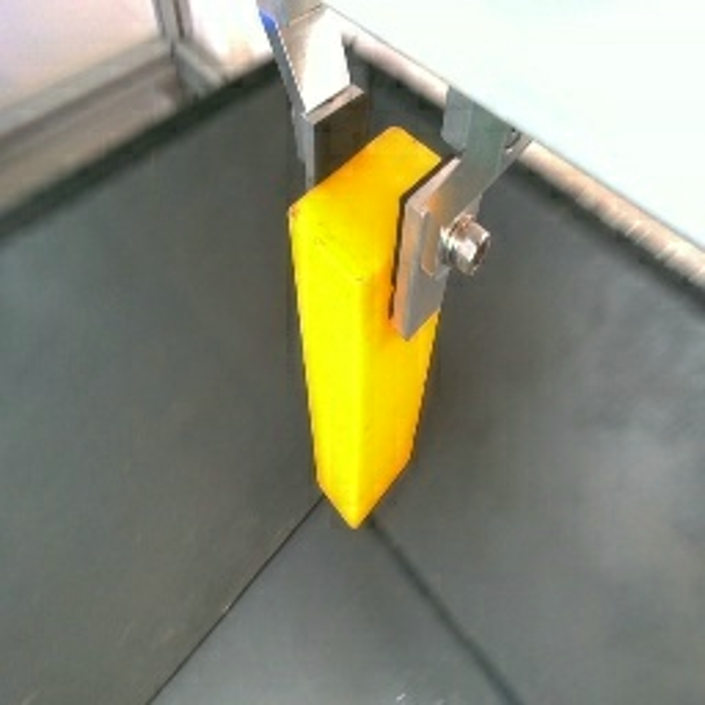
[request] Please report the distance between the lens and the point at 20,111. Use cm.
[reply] 58.2
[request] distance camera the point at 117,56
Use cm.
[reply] 65.1
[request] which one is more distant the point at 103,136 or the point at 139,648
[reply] point at 103,136
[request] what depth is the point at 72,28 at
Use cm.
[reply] 61.2
